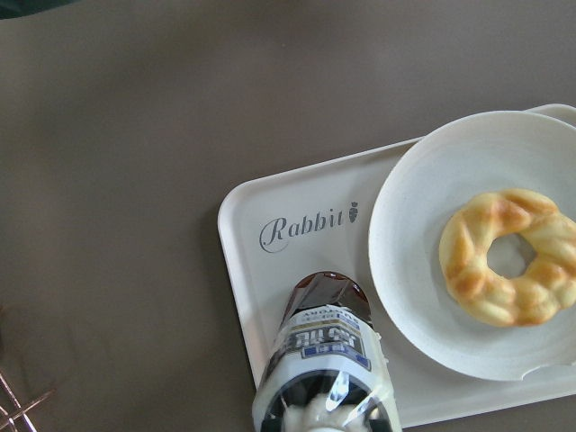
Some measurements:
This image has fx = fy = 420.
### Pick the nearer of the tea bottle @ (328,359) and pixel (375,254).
the tea bottle @ (328,359)

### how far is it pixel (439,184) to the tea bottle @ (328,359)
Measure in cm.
about 19.3 centimetres

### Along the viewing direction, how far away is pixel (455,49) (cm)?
about 33.5 centimetres

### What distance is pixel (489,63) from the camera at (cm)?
about 33.3 centimetres

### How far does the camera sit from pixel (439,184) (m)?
about 0.329 metres

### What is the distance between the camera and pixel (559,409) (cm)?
about 32.7 centimetres

